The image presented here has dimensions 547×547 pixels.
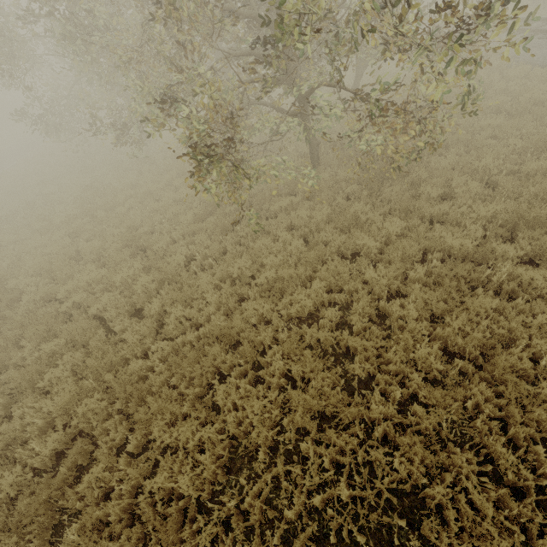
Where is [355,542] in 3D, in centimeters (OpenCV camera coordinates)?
(105, 344, 350)

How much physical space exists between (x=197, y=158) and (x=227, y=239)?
3.54 metres

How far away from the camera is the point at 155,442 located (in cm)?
468

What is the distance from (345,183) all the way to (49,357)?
9436 millimetres

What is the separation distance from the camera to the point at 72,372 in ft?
20.6

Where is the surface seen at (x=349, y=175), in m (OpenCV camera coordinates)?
(2.40, -3.10, 8.66)

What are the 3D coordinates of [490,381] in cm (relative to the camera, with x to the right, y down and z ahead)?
(337, 168, 425)

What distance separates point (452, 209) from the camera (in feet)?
21.8

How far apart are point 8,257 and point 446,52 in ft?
47.7

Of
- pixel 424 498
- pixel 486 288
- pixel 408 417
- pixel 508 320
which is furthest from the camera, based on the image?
pixel 486 288

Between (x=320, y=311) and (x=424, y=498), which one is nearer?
(x=424, y=498)

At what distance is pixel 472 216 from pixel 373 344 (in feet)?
13.7

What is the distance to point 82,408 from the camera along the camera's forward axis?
5.32 m

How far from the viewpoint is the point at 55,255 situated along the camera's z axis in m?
10.2

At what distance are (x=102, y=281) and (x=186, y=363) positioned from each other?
4775 millimetres

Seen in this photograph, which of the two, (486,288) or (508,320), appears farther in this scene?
(486,288)

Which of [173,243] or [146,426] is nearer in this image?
[146,426]

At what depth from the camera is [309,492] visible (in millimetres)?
3943

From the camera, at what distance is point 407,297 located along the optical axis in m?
5.52

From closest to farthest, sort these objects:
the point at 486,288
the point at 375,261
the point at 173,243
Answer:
1. the point at 486,288
2. the point at 375,261
3. the point at 173,243

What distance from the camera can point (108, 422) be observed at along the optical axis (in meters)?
5.10

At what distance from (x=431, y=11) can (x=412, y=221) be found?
4084 mm

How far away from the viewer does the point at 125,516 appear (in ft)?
13.5
